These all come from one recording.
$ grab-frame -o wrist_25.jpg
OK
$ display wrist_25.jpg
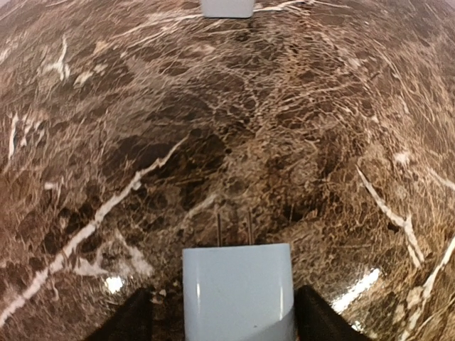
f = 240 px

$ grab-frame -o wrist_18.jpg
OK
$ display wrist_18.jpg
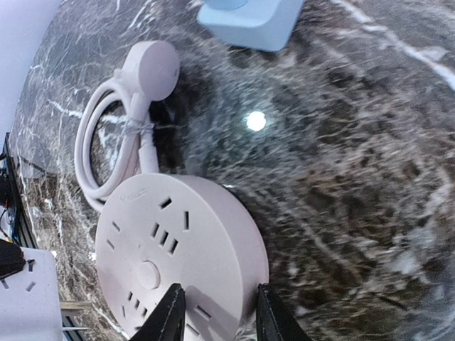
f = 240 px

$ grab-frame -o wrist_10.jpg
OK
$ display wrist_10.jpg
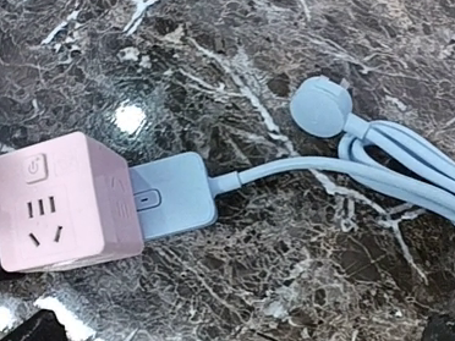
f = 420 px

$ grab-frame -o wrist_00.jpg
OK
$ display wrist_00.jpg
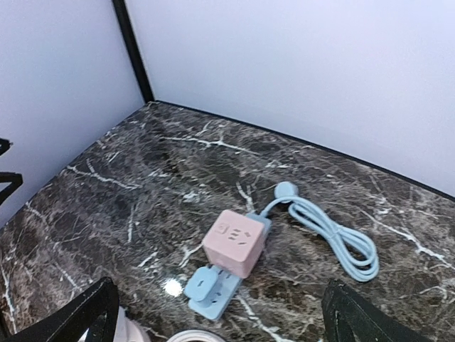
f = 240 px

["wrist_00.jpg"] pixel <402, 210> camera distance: 0.36 meters
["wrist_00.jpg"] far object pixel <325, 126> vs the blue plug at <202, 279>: Pixel <325, 126>
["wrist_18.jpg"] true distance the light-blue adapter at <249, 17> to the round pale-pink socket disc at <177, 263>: 0.11 meters
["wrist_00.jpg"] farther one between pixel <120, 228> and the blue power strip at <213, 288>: Pixel <120, 228>
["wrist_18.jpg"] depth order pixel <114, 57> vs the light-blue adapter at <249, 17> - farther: Pixel <114, 57>
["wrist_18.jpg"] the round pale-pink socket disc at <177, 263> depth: 0.10 meters
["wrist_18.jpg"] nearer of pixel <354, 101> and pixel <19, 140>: Pixel <354, 101>
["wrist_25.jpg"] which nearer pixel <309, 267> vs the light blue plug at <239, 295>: The light blue plug at <239, 295>
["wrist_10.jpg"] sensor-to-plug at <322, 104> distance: 0.25 meters
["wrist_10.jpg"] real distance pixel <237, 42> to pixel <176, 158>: 0.10 meters
